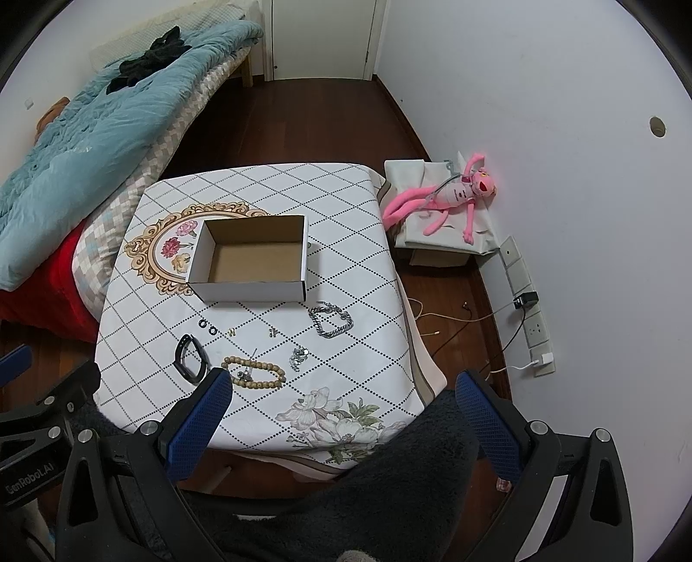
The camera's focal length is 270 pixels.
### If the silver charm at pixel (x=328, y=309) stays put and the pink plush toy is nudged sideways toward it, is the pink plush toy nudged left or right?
left

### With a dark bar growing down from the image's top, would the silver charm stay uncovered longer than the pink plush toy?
yes

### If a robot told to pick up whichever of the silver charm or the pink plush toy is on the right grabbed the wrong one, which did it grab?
the silver charm

